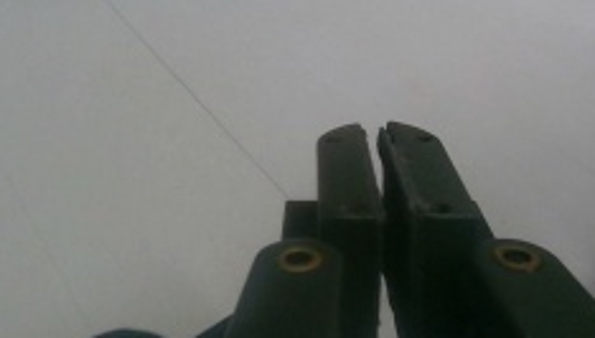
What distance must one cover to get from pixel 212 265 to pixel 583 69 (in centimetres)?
20.9

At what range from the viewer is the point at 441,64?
286 mm

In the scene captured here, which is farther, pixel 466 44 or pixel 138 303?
pixel 466 44

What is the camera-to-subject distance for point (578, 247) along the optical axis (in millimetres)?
218

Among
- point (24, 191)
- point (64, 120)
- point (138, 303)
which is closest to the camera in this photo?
point (138, 303)

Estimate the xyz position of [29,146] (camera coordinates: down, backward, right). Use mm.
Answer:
(-12, -276, -131)

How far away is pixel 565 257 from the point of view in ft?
0.709

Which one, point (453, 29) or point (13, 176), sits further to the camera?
point (453, 29)

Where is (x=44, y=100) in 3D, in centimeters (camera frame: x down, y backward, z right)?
(-3.6, -29.3, -13.2)

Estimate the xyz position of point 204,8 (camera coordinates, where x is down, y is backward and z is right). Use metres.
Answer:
(-0.096, -0.328, -0.055)

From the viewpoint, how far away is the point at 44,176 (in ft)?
0.867

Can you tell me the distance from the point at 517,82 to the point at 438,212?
0.729ft

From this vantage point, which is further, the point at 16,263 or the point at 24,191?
the point at 24,191

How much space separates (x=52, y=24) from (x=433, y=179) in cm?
30.7

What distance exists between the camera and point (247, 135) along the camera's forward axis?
0.881 feet

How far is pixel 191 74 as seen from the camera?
0.974 ft

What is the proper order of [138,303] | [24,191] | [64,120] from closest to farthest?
[138,303] → [24,191] → [64,120]

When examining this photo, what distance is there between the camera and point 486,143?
0.829ft

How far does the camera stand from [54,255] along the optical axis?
0.239m

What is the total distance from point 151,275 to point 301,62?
13.5 centimetres

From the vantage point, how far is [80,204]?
9.99 inches

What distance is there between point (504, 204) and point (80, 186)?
191 millimetres
